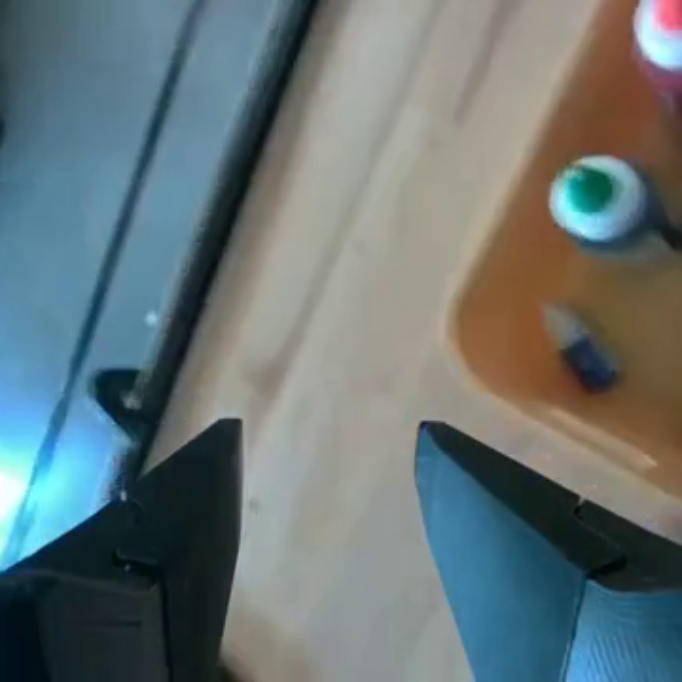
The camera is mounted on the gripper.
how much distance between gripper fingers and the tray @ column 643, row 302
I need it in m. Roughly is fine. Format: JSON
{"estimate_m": 0.24}
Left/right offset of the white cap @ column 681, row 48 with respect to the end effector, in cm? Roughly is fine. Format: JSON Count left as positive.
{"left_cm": -12}
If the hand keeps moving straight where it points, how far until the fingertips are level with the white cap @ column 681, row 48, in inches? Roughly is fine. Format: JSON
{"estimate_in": 5}
